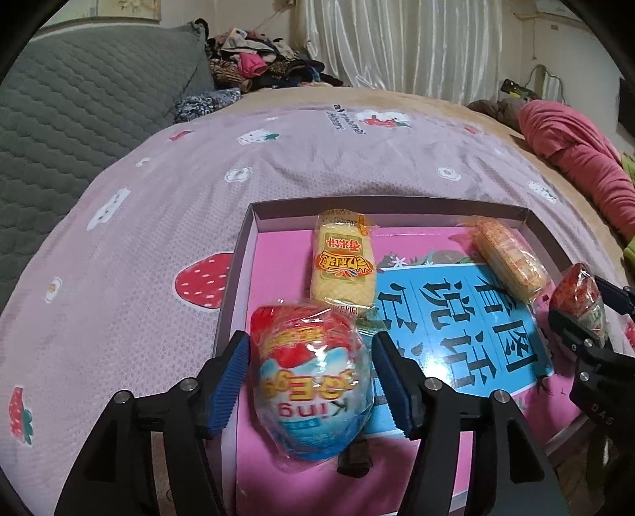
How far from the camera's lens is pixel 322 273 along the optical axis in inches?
5.74

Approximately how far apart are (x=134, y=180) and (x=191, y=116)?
0.639 meters

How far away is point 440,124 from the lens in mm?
477

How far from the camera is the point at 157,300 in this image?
0.163 m

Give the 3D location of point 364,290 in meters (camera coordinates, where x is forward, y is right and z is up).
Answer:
(0.141, 0.030, -0.011)

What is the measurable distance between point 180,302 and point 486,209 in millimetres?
292

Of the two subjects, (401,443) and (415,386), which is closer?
(415,386)

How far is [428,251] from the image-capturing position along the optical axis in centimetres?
19.1

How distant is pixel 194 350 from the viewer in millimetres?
140

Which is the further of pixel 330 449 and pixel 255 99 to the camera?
pixel 255 99

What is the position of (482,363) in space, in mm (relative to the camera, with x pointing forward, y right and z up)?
(125, 111, -60)

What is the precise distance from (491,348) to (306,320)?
134 mm

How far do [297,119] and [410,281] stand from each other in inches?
17.39

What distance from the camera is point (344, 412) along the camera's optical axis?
0.267ft

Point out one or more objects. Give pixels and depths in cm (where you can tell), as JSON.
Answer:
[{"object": "lilac strawberry-print quilt", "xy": [159, 222], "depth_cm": 22.4}, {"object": "shallow box", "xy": [254, 210], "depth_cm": 19.6}, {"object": "grey quilted headboard", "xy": [79, 99]}]

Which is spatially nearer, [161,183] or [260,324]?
[260,324]

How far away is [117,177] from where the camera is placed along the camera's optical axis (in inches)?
12.77

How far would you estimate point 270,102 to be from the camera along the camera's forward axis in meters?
0.730
